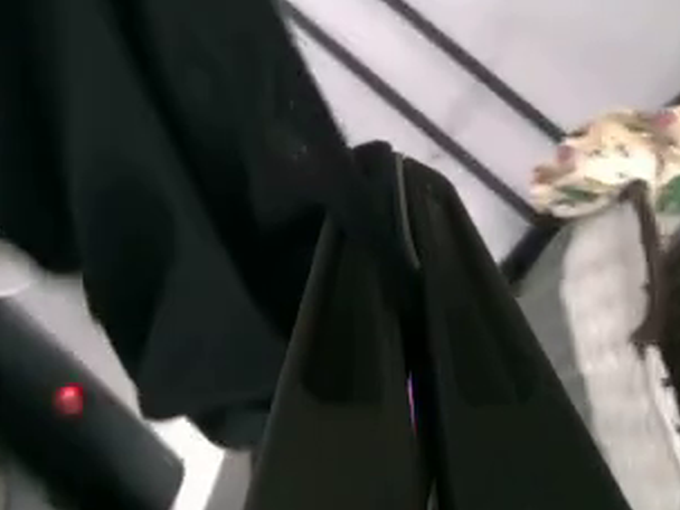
Taking the spot at pixel [593, 399] as the closer one, how much farther is the spot at pixel [506, 88]? -> approx. 46.8 centimeters
Could you estimate how far the spot at pixel [495, 25] is from the camera? -> approx. 121.5 centimeters
Could you tell me how far apart the spot at pixel [627, 97] and the spot at pixel [669, 21] really are? -> approx. 20.0 centimeters
Tell me how much more distant the spot at pixel [627, 97] is than the spot at pixel [177, 497]. -> approx. 52.8 centimeters
